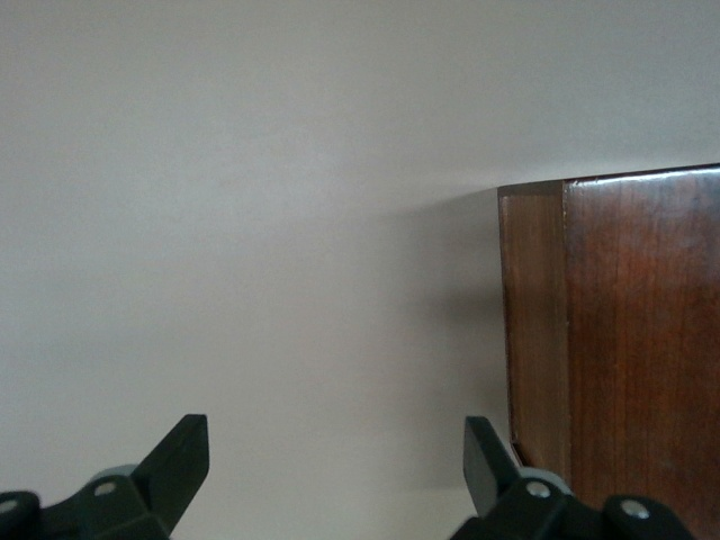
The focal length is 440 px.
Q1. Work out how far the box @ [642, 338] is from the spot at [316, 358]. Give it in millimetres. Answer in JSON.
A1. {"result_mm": 383}

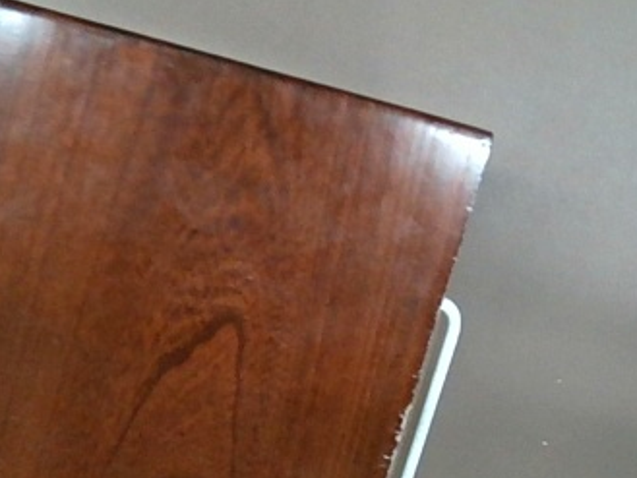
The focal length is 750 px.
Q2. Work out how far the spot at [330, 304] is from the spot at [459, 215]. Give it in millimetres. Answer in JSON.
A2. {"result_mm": 76}

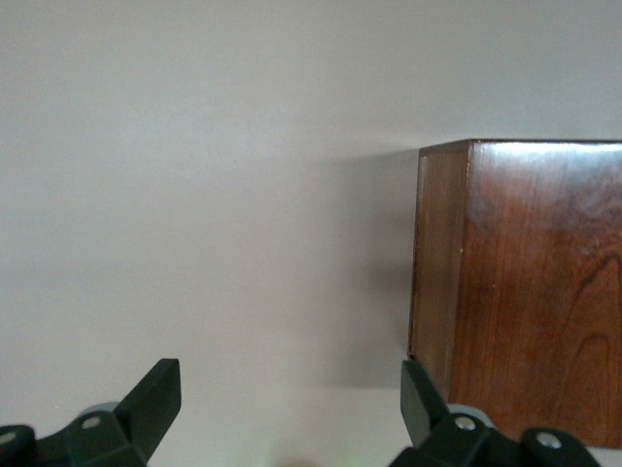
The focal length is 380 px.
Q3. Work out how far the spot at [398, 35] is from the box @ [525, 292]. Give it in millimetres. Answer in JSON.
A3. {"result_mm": 402}

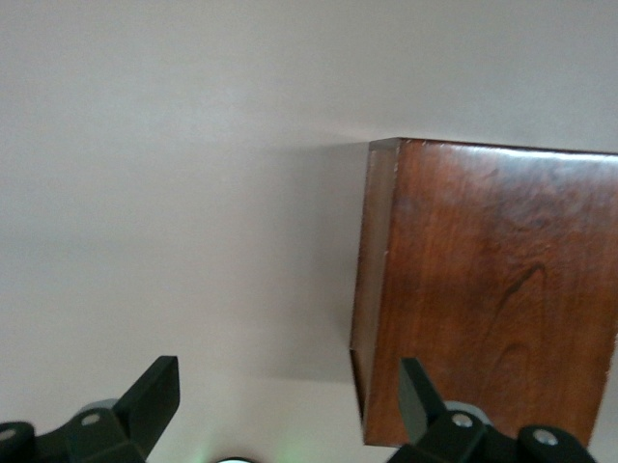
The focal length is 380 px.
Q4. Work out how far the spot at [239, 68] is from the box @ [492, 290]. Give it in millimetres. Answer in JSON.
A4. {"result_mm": 448}

